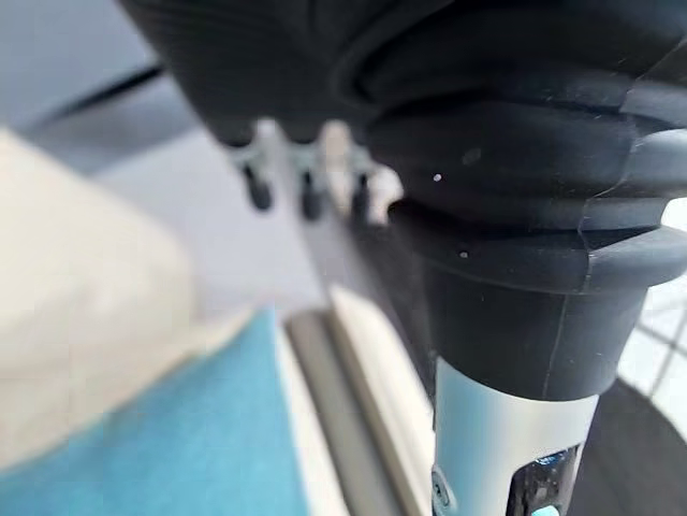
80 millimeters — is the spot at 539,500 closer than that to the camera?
no
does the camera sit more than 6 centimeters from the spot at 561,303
yes
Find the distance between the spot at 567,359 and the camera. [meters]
I'd say 0.077 meters.
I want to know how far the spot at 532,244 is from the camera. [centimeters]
It's about 6.3 centimeters away.
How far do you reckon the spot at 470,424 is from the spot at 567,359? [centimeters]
Close to 3.1 centimeters.
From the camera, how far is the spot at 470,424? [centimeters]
Roughly 9.3 centimeters from the viewpoint.
